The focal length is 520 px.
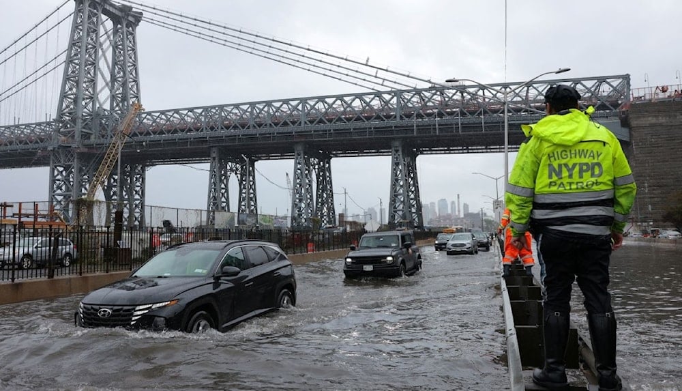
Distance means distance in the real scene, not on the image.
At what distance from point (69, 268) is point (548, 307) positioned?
14364mm

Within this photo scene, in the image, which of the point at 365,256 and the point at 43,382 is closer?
the point at 43,382

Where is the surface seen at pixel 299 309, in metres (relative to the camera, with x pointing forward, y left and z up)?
(9.93, 0.80, -2.17)

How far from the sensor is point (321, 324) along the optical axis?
8.48 m

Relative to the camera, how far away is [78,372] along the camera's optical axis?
5516 millimetres

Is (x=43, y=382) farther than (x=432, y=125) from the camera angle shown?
No

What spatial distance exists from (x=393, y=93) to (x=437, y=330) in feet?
204

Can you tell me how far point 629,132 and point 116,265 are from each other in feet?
188

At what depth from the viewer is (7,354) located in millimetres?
6543

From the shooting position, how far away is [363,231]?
142ft

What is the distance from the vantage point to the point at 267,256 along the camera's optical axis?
9.34 meters

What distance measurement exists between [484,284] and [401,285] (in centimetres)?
230

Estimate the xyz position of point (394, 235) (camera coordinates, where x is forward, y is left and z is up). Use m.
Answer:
(18.36, -1.89, -1.40)

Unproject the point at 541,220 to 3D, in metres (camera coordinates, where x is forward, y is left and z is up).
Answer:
(3.60, -1.38, -0.17)

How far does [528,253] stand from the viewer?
9508mm

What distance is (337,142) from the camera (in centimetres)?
6606

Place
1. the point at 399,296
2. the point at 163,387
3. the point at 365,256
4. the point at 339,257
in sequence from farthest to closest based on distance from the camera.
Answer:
the point at 339,257, the point at 365,256, the point at 399,296, the point at 163,387

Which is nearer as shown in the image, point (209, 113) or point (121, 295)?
point (121, 295)

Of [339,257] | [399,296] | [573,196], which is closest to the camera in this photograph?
[573,196]

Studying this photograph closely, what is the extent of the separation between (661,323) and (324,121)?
62.7 metres

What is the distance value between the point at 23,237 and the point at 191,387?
13244mm

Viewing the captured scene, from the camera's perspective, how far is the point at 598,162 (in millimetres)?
3523

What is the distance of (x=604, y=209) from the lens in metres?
3.50
